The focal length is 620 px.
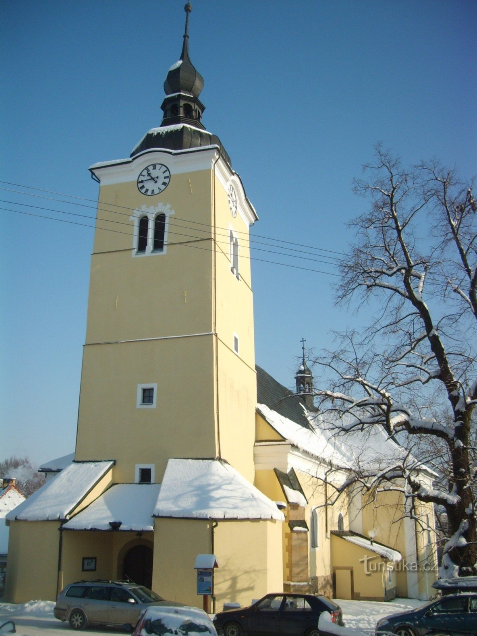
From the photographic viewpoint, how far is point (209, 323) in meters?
20.5

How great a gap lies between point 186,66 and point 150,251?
918 cm

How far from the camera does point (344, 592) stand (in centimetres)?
2560

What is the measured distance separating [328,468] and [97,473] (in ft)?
35.6

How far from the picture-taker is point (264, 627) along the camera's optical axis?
517 inches

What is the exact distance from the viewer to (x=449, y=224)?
15.0 m

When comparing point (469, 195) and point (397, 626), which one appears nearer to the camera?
point (397, 626)

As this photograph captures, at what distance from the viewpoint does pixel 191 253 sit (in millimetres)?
21609

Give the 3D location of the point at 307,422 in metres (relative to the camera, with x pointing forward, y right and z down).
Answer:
(29.89, 3.31, 5.00)

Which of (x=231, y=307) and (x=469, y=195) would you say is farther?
(x=231, y=307)

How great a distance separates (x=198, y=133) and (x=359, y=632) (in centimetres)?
1833

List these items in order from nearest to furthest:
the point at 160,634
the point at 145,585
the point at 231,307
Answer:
the point at 160,634 < the point at 145,585 < the point at 231,307

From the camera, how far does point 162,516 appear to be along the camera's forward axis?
16.9 meters

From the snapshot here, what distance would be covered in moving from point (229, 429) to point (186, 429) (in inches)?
67.4

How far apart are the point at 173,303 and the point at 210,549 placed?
817 cm

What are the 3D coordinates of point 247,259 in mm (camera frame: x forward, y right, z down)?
(26277, 398, -2461)

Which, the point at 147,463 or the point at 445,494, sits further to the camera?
the point at 147,463

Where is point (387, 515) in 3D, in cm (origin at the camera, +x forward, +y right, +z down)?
(2974, 709, 942)

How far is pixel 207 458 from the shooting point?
19.0 meters

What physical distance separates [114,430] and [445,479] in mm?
10203

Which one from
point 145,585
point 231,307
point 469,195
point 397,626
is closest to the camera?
point 397,626

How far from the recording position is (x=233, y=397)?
70.5ft

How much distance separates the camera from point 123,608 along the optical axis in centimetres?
1354
